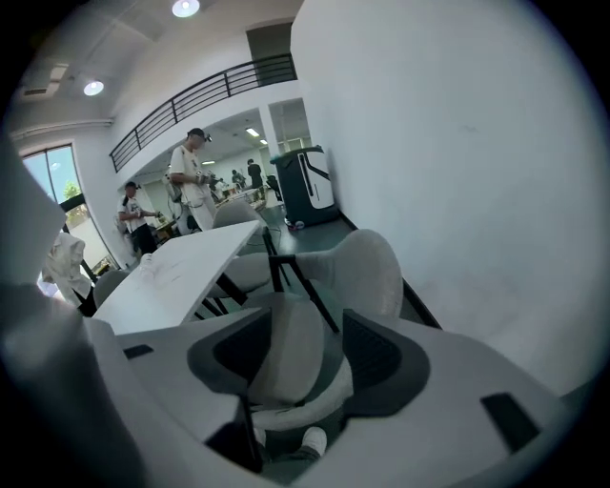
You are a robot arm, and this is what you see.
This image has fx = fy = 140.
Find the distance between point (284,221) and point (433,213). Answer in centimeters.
That's roughly 209.1 centimeters.
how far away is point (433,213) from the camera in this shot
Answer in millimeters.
Point (433,213) sits about 541 millimeters away.
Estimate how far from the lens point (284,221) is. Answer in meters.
I'd say 2.384 meters.
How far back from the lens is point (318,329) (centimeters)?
45.2 centimeters or so.
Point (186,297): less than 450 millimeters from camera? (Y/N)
Y
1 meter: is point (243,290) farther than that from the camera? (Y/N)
N
